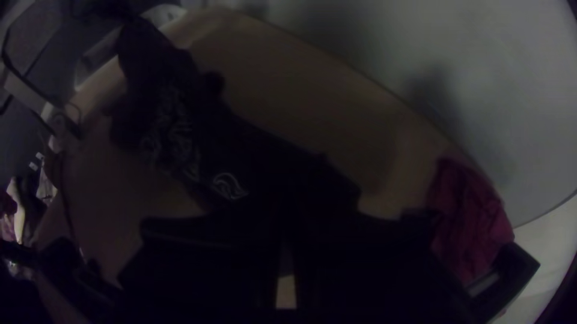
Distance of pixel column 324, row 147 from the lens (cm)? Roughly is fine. Looks like 36 cm.
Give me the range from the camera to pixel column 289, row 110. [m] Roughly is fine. Close to 0.40 m.
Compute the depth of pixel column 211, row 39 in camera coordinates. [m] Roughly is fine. Looks like 0.53 m.
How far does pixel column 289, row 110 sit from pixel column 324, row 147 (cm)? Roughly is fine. It's about 10 cm.
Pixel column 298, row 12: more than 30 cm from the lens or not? yes
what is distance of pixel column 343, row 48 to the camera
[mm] About 589 mm from the camera.
